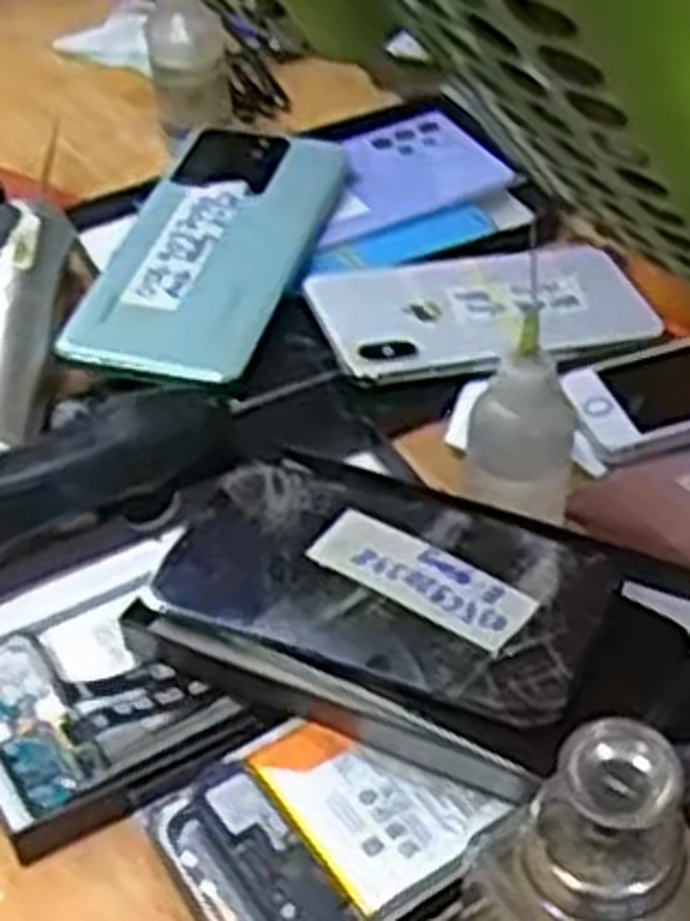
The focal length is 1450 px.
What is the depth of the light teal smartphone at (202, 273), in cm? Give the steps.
Edge pixels: (275, 135), (138, 377)
True size across the line of sight ~ 11.9 cm
Size in pixels = sqrt((275 - 138)**2 + (377 - 135)**2) = 278 px
Depth = focal length * true size / size in pixels = 1450 * 11.9 / 278 = 62.1 cm
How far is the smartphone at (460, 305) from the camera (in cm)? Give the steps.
Edge pixels: (321, 332), (640, 294)
True size across the line of sight ~ 13.7 cm
Size in pixels = sqrt((640 - 321)**2 + (332 - 294)**2) = 321 px
Depth = focal length * true size / size in pixels = 1450 * 13.7 / 321 = 61.9 cm
